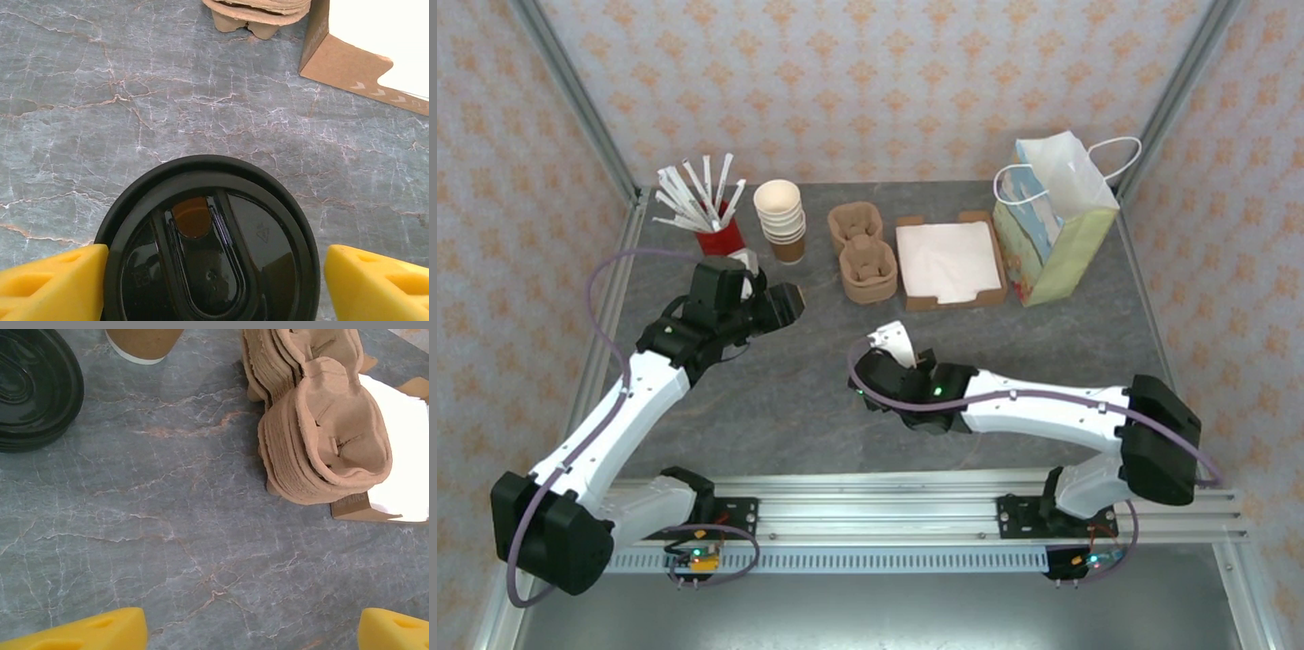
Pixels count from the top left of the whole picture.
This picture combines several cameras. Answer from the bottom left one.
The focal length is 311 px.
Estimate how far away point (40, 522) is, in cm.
23.5
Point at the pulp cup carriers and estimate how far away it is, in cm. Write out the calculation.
Position in the image: (323, 420)
Edge pixels: (262, 415), (372, 396)
Size in the image = sqrt((372 - 262)^2 + (415 - 396)^2) = 112 px
Real size ≈ 10.7 cm
Depth = focal length * real size / size in the image = 311 * 10.7 / 112 = 29.7 cm
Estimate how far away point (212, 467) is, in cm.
31.8
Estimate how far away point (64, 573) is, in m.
0.235
